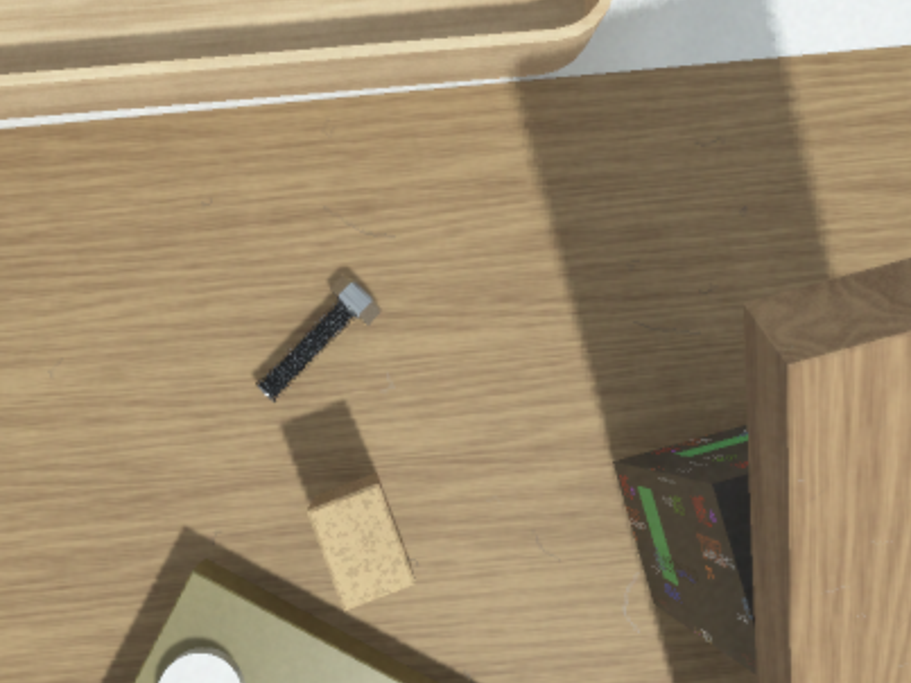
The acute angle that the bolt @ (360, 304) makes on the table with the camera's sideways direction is 46°.
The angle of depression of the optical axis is 85°.
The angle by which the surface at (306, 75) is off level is 90°.
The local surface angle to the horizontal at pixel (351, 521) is 0°.
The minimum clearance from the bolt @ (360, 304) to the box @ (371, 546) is 1.0 in.
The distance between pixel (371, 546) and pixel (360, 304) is 2.7 in.
